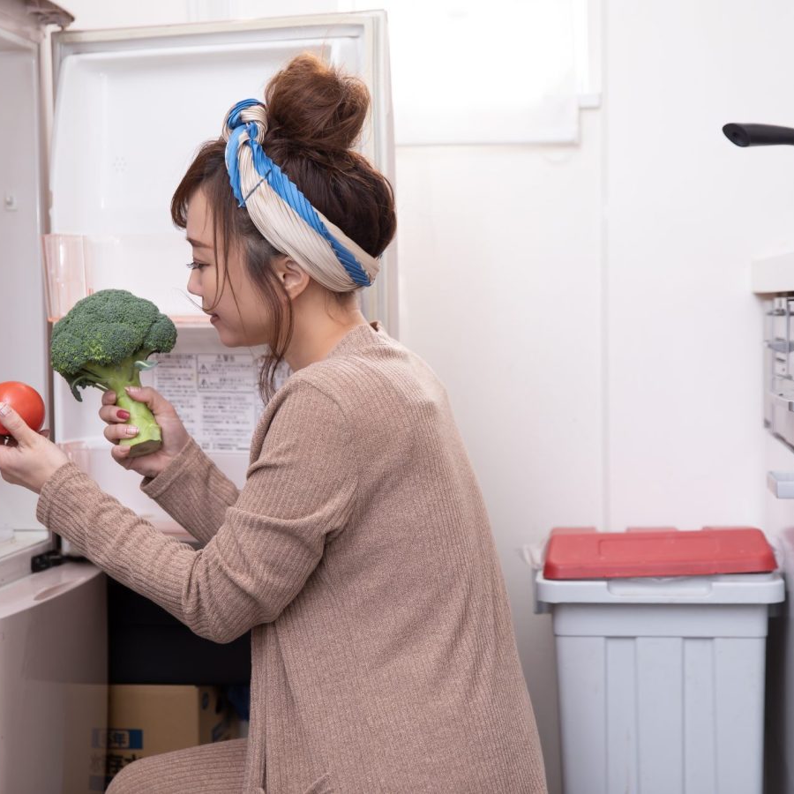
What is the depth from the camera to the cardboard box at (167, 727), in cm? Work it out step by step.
Edges: (105, 770), (245, 722)
Physical span across the view ~ 24.5 cm
Span in the image = sqrt((245 - 105)**2 + (770 - 722)**2) = 148 px
Focal length ~ 1050 px
Depth = focal length * physical span / span in the image = 1050 * 24.5 / 148 = 173.8 cm
